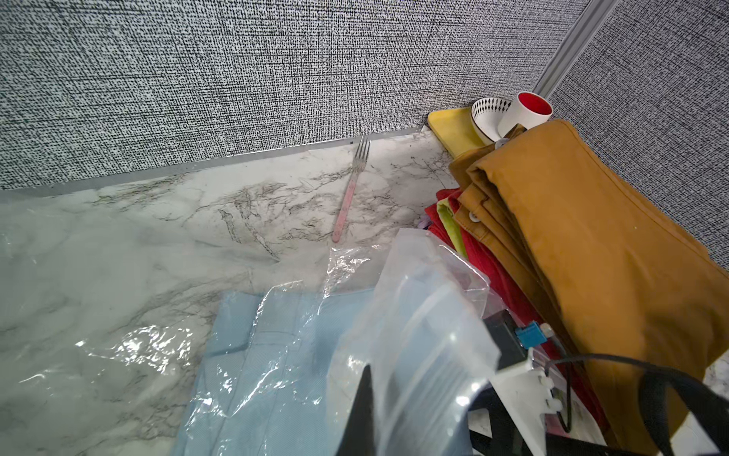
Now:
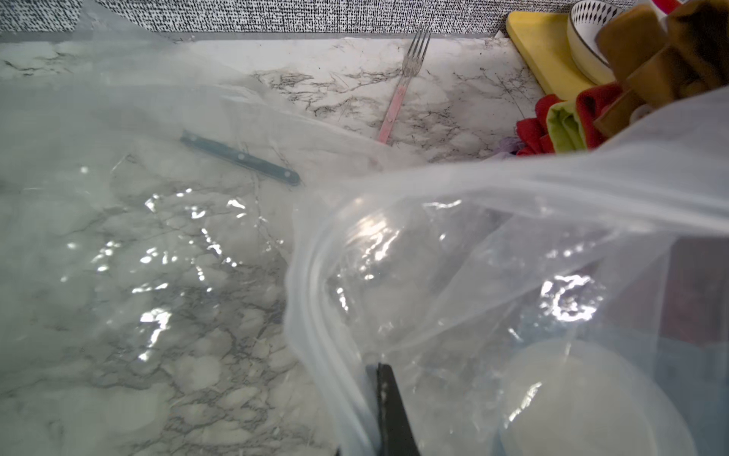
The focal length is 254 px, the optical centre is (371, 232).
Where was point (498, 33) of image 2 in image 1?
[423, 127]
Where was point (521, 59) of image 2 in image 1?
[441, 145]
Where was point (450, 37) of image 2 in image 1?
[388, 136]
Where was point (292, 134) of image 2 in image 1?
[273, 230]
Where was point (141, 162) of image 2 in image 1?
[165, 268]
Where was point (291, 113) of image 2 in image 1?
[271, 214]
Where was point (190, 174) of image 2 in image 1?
[201, 272]
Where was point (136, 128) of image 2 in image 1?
[160, 243]
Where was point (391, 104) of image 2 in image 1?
[345, 196]
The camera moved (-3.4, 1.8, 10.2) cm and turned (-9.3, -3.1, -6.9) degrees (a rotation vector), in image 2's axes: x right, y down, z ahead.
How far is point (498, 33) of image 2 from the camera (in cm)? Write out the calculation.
Same point in image 1: (423, 127)
Lens distortion: small, but non-square pixels can throw off triangulation
Depth ~ 43.2 cm
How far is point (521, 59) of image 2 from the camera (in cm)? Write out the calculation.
Same point in image 1: (441, 145)
Lens distortion: small, but non-square pixels can throw off triangulation
Depth ~ 41.2 cm
